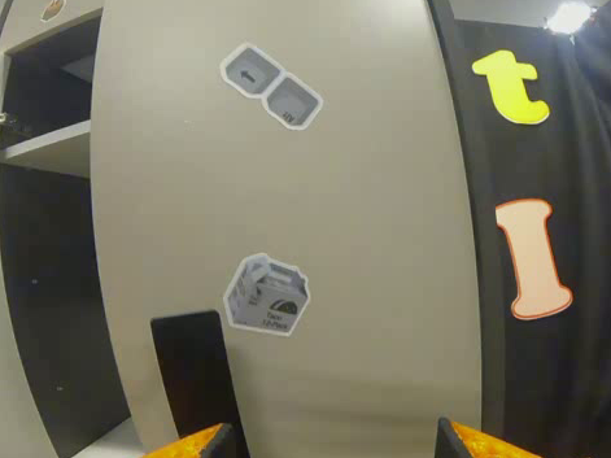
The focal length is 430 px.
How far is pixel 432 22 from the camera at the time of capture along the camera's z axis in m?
0.294

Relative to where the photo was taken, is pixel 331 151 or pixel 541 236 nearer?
pixel 331 151

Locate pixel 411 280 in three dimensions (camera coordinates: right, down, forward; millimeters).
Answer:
(77, 42, 287)

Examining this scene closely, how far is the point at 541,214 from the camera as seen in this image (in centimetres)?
90.7

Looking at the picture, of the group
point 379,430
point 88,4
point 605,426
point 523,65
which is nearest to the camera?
point 379,430

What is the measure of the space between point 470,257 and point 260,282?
0.155 m

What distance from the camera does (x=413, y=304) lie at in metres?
0.286

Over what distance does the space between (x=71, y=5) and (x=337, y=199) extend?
1.427 ft

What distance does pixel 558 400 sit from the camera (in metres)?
0.820

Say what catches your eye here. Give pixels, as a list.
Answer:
- black handle (208, 413)

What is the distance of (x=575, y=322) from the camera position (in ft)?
2.801

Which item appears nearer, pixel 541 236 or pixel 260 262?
pixel 260 262

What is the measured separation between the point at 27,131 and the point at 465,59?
1.786ft

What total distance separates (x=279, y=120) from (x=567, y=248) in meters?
0.916

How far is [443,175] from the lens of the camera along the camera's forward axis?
28.8 centimetres

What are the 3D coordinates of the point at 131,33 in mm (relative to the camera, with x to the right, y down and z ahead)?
(-157, -200, 308)

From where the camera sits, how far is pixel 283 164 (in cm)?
29.5

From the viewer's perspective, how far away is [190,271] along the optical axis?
0.955 feet
